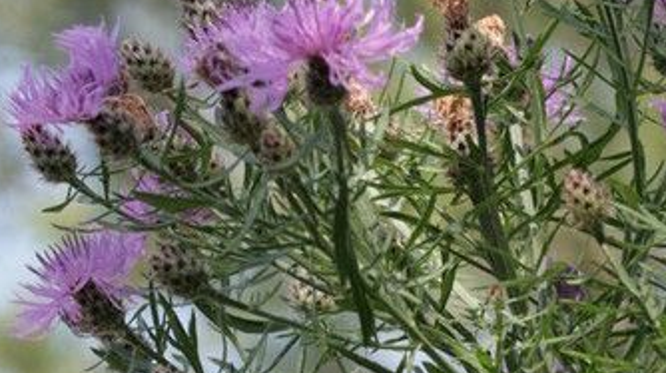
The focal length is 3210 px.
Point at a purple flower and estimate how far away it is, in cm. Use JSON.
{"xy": [318, 42], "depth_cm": 69.3}
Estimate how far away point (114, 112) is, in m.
0.731
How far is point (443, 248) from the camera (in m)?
0.758
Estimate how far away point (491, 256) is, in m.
0.769
